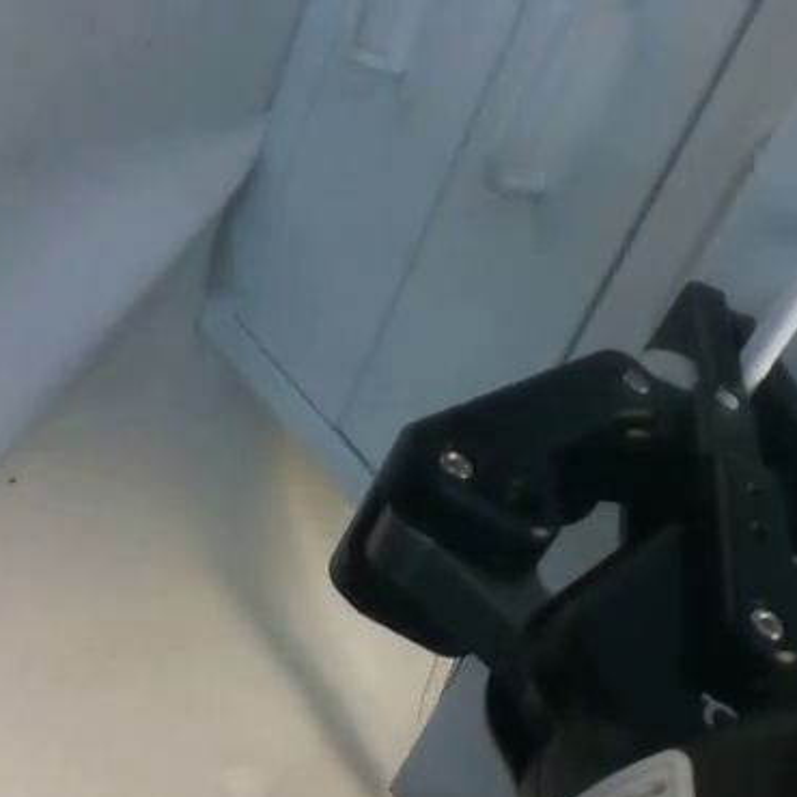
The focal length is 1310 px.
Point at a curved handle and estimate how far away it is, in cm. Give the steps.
Location: (565, 95)
Endpoints: (527, 77), (603, 113)
Size in the image = sqrt((603 - 527)^2 + (113 - 77)^2) = 84 px
Physical size: about 2.5 cm
Depth = focal length * physical size / size in the image = 1310 * 2.5 / 84 = 39.0 cm
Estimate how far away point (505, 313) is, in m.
0.43
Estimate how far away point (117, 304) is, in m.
0.49
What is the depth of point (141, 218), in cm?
48.1
